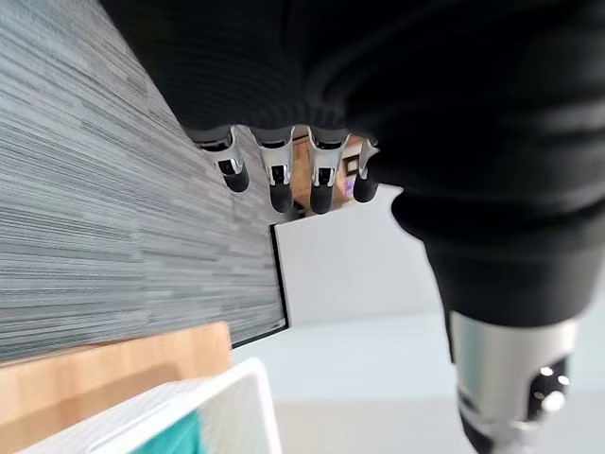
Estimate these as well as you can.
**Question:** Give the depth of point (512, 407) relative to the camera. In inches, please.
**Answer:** 2.3 inches

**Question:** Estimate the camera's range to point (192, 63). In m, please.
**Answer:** 0.061 meters

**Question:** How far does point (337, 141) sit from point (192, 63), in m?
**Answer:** 0.071 meters

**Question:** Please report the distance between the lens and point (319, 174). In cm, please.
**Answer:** 15.9 centimeters

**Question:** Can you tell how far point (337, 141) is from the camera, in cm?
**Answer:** 12.1 centimeters

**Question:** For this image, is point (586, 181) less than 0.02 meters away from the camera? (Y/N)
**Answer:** N

